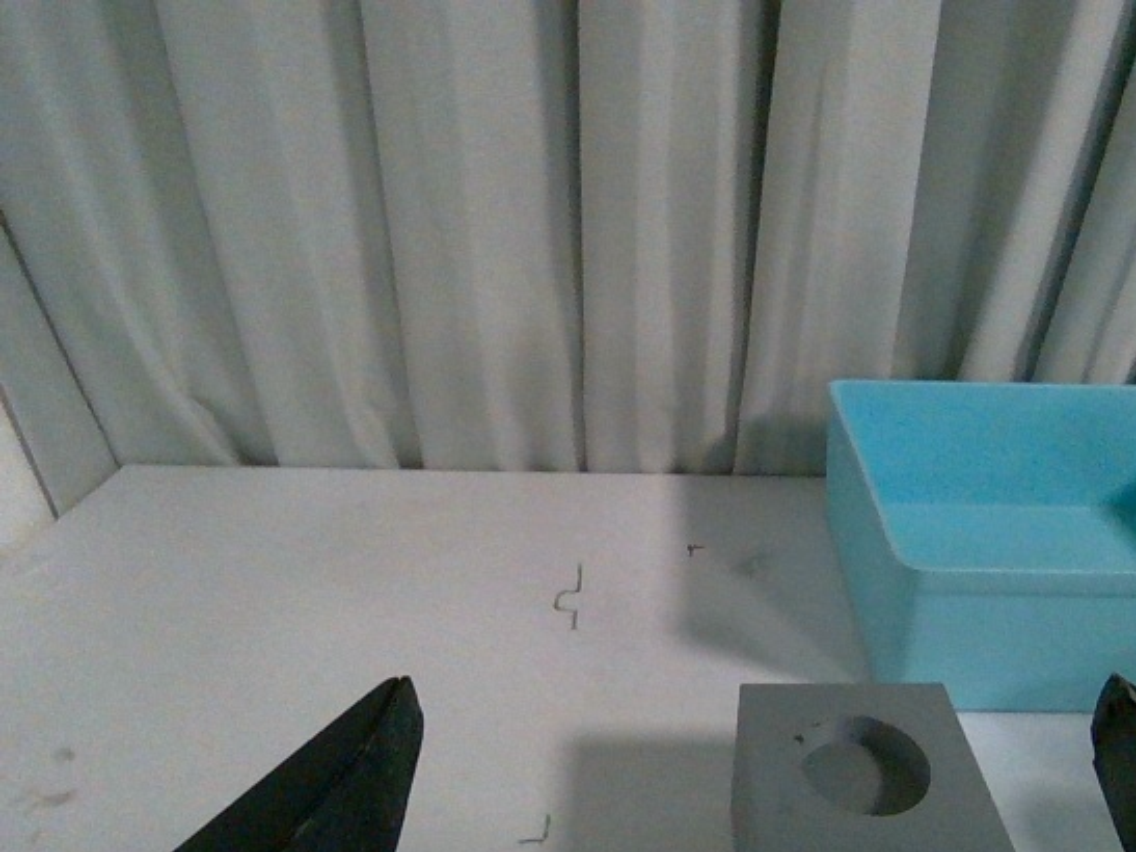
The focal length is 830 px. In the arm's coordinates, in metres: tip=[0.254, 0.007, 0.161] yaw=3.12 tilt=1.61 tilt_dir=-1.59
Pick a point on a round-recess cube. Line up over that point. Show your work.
Round-recess cube: pixel (869, 832)
Spot straight below the gripper: below the picture
Offset right in the picture ≈ 0.070 m
Offset up in the picture ≈ 0.126 m
Picture right, in the arm's axes = (cos(yaw), sin(yaw)) = (cos(3.12), sin(3.12)) = (-1.000, 0.022)
Picture up, in the arm's axes = (-sin(yaw), cos(yaw)) = (-0.022, -1.000)
Move = offset right × picture right + offset up × picture up = 0.070 × (-1.000, 0.022) + 0.126 × (-0.022, -1.000) = (-0.073, -0.124) m
New position = tip + move = (0.254, 0.007) + (-0.073, -0.124) = (0.181, -0.117) m
Distance to move = √((-0.073)² + (-0.124)²) = 0.144 m
Lined up before the move (within 0.02 m)? 0.144 ≥ 0.02, so no
